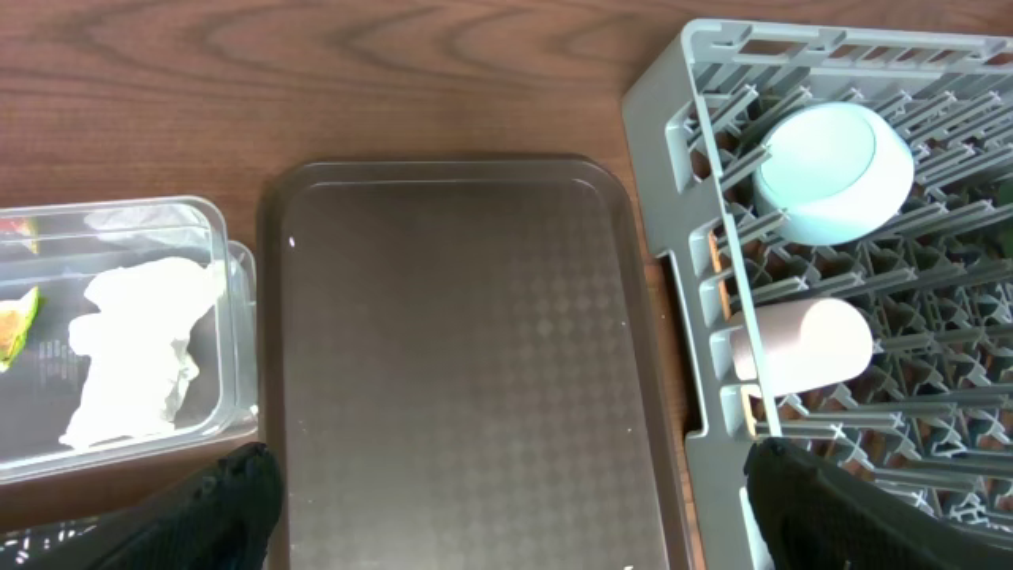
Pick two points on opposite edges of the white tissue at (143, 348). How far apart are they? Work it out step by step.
True span ≈ 10.7 cm
Edge pixels: (136, 436), (150, 264)
Span in the image = √((150 − 136)² + (436 − 264)²) = 173 px
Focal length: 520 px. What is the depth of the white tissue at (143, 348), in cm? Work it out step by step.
Depth = focal length × true span ÷ span in the image = 520 × 10.7 ÷ 173 = 32.2 cm
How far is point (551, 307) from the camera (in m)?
0.422
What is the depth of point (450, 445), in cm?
37.8
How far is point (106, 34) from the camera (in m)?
0.396
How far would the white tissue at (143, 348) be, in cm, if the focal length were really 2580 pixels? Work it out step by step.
Depth = focal length × true span ÷ span in the image = 2580 × 10.7 ÷ 173 = 159.6 cm
